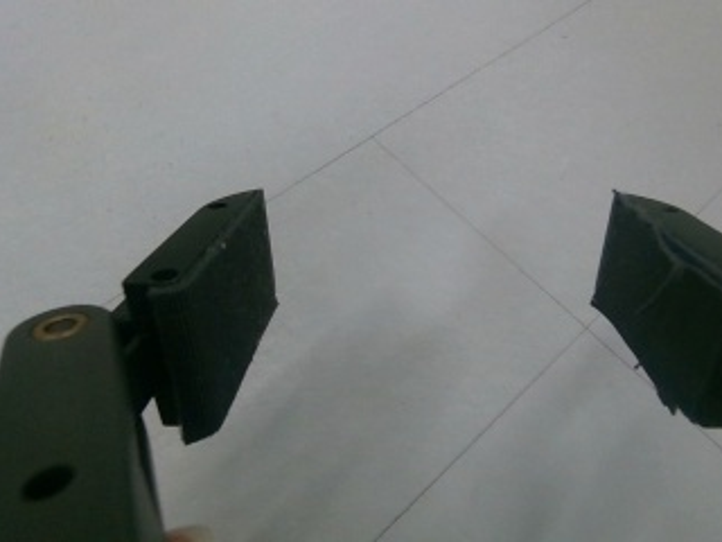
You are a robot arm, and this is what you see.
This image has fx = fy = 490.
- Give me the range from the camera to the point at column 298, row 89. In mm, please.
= 182
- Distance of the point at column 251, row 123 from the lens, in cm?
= 17.4
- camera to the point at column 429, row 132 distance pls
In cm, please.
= 17.1
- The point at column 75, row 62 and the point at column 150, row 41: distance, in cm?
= 2.7
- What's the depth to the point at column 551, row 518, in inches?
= 4.4
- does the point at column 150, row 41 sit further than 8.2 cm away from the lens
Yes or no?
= yes
